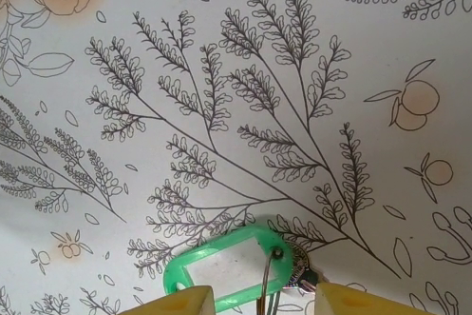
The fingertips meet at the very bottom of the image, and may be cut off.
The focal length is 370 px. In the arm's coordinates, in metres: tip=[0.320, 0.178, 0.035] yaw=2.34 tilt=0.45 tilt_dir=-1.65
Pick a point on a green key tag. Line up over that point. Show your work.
Green key tag: at (239, 266)
Where the gripper would land: (284, 268)
Offset right in the picture ≈ -0.015 m
Offset up in the picture ≈ -0.001 m
Picture right, in the arm's axes = (cos(yaw), sin(yaw)) = (cos(2.34), sin(2.34)) = (-0.696, 0.718)
Picture up, in the arm's axes = (-sin(yaw), cos(yaw)) = (-0.718, -0.696)
Move = offset right · picture right + offset up · picture up = -0.015 · (-0.696, 0.718) + (-0.001) · (-0.718, -0.696) = (0.011, -0.010) m
New position = tip + move = (0.320, 0.178) + (0.011, -0.010) = (0.331, 0.168) m
Distance to move = √(0.011² + (-0.010)²) = 0.015 m
Lined up to begin with (within 0.02 m)? 0.015 < 0.02, so yes
